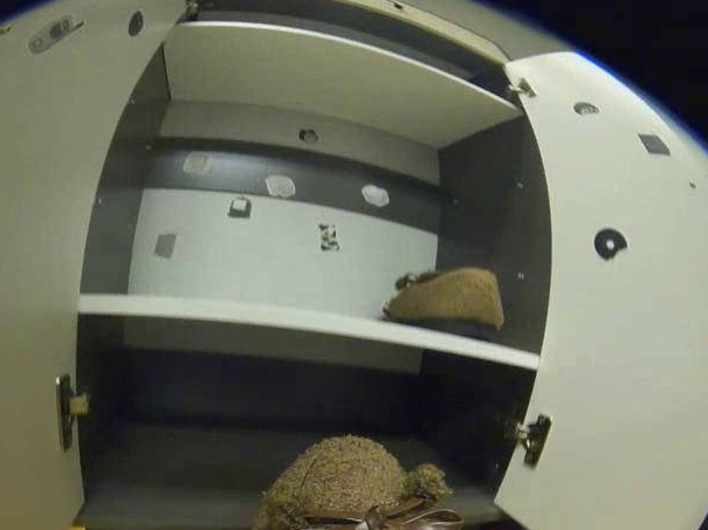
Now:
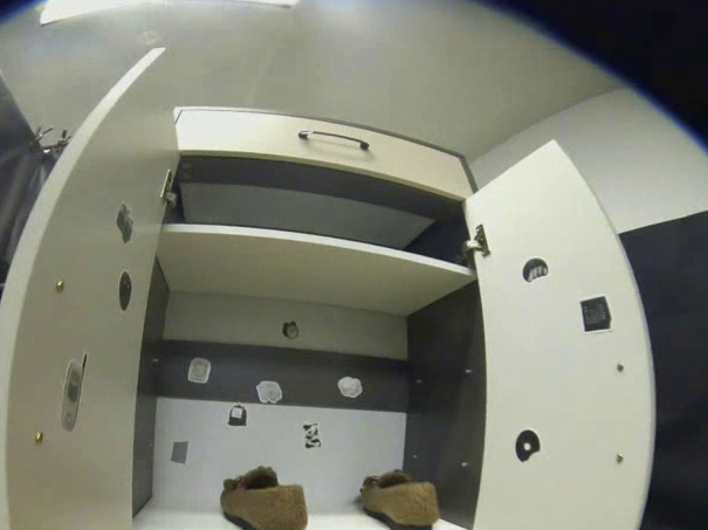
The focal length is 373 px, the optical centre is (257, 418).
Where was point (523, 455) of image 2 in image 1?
[606, 253]
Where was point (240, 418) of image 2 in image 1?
[243, 210]
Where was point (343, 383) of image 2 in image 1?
[368, 190]
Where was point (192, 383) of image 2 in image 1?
[188, 173]
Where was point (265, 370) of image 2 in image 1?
[276, 168]
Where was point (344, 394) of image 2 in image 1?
[369, 202]
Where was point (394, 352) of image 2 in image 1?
[426, 176]
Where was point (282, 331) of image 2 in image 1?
[299, 136]
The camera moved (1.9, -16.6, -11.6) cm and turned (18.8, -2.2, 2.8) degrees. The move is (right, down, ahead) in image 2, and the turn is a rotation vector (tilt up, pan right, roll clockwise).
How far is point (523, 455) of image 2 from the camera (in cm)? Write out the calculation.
In image 1: (606, 253)
Lens distortion: too large to triangulate
Estimated depth ≈ 36.3 cm
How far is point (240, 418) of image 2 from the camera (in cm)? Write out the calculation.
In image 1: (243, 210)
Lens distortion: too large to triangulate
Estimated depth ≈ 67.4 cm
